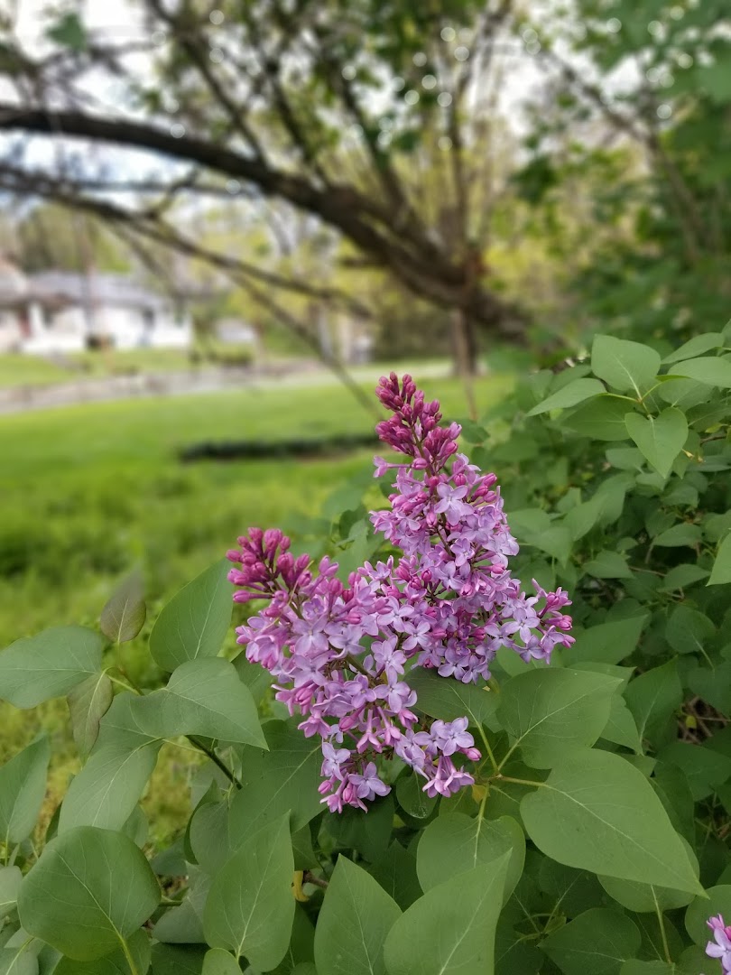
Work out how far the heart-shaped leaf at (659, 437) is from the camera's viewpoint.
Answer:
Approximately 85 cm.
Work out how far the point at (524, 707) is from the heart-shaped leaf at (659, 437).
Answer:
Estimated: 23 cm.
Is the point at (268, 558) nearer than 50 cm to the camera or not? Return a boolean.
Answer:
false
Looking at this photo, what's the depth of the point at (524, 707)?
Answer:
Depth: 78 cm.
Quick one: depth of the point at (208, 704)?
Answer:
The depth is 74 cm.
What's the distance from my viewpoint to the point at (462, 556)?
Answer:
78 cm from the camera.
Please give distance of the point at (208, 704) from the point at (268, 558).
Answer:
Roughly 10 cm.
